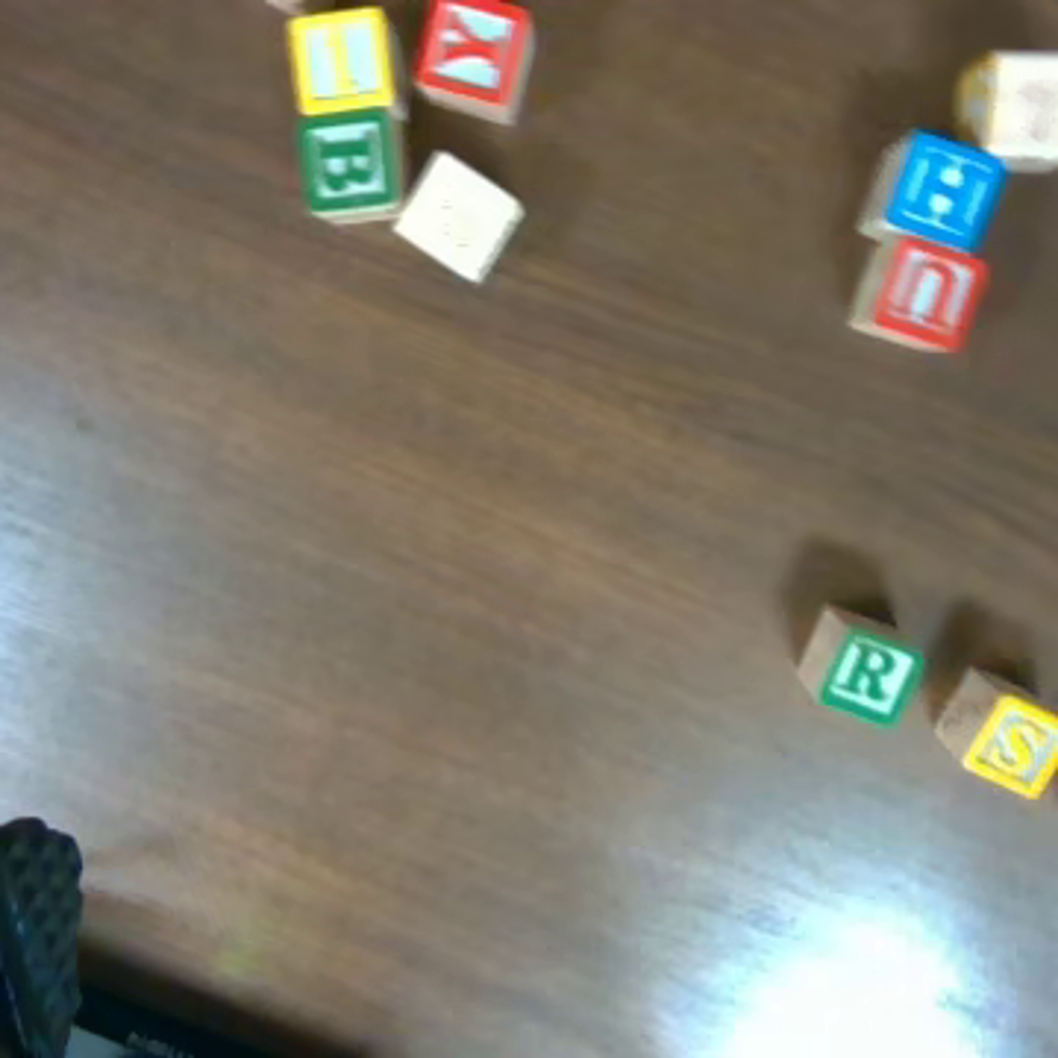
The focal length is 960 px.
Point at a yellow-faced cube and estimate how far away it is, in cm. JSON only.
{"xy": [348, 48], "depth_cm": 30.4}
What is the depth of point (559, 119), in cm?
33.2
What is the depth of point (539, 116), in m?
0.333
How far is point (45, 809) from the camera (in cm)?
39.5
